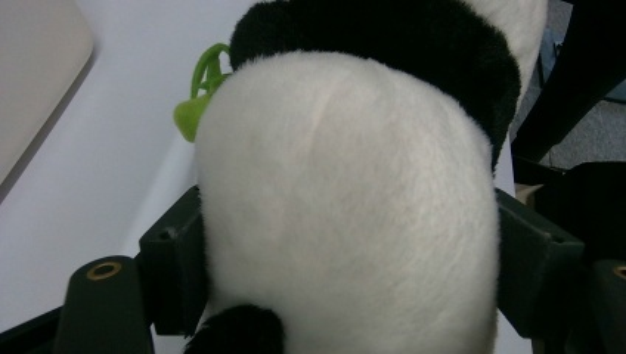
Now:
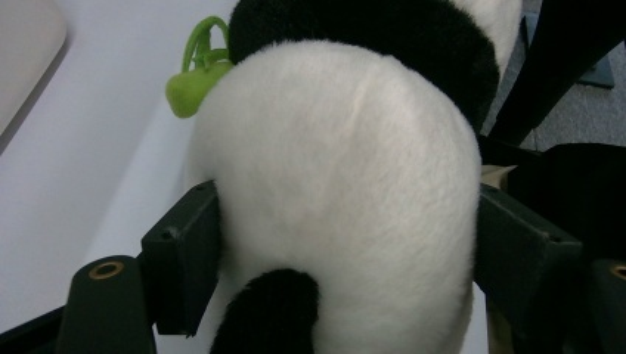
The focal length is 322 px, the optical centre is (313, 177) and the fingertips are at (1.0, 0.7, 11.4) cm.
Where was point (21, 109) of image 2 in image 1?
[46, 124]
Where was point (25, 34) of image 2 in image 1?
[55, 49]
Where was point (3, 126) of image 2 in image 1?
[29, 139]
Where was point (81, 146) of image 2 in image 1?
[105, 160]
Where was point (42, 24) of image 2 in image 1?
[70, 38]
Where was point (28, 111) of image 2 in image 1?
[53, 124]
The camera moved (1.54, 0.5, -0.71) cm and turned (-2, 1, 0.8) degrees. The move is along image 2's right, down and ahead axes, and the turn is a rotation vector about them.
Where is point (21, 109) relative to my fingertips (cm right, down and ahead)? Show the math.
In image 1: (46, 124)
Lens distortion: small
With the camera's turn undone = (46, 124) rotated by (2, -1, -0.8) degrees = (34, 115)
Shift in x = 34 - 21 = 13 px
Pixels from centre = 34 - 313 = -279 px
Depth = (focal length * move right - pixels from centre * move ahead) / shift = (322 * 1.54 - (-279) * (-0.71)) / 13 = (495.88 - 198.09) / 13 = 297.79 / 13 = 22.9 cm
Right of the camera ~ -21.0 cm
Down from the camera ~ -4.8 cm
Offset = (right, down, depth) - fingertips = (-21.0, -4.8, 22.9) - (1.0, 0.7, 11.4) = (-22.0, -5.5, 11.5) cm
Would the fingertips close on that exact spot? no
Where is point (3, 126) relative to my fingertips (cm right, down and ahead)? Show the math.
In image 1: (29, 139)
Lens distortion: small
With the camera's turn undone = (29, 139) rotated by (2, -1, -0.8) degrees = (17, 131)
Shift in x = 17 - 3 = 14 px
Pixels from centre = 17 - 313 = -296 px
Depth = (focal length * move right - pixels from centre * move ahead) / shift = (322 * 1.54 - (-296) * (-0.71)) / 14 = (495.88 - 210.16) / 14 = 285.72 / 14 = 20.4 cm
Right of the camera ~ -19.8 cm
Down from the camera ~ -3.3 cm
Offset = (right, down, depth) - fingertips = (-19.8, -3.3, 20.4) - (1.0, 0.7, 11.4) = (-20.8, -4.0, 9.0) cm
Would the fingertips close on that exact spot? no
